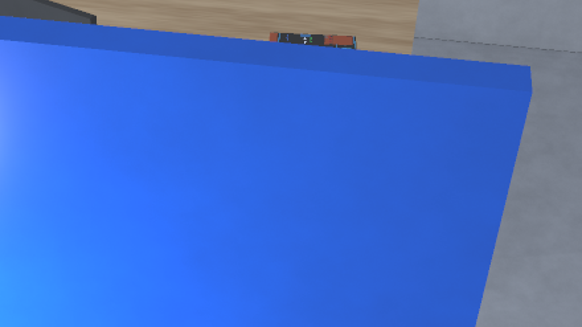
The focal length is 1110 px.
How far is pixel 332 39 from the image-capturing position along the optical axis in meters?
1.393

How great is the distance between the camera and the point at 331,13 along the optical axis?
173.2 cm

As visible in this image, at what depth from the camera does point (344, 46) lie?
1381 mm

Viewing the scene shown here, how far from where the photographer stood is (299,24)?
1751mm

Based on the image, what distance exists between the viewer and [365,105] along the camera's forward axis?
53.0 cm

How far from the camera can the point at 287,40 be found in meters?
1.387
